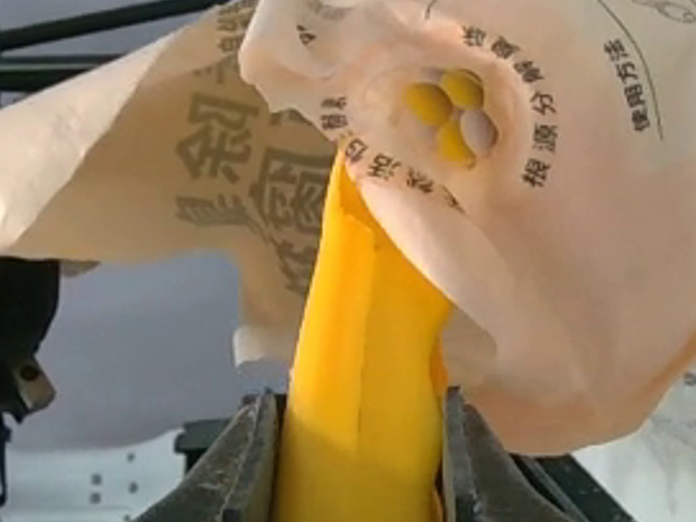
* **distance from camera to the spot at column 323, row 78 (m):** 0.177
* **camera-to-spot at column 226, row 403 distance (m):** 0.856
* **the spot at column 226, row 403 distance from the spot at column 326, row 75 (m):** 0.703
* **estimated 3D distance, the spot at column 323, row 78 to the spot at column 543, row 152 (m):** 0.040
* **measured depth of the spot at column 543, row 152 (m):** 0.169
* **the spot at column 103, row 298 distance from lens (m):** 0.798
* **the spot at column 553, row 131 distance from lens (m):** 0.169
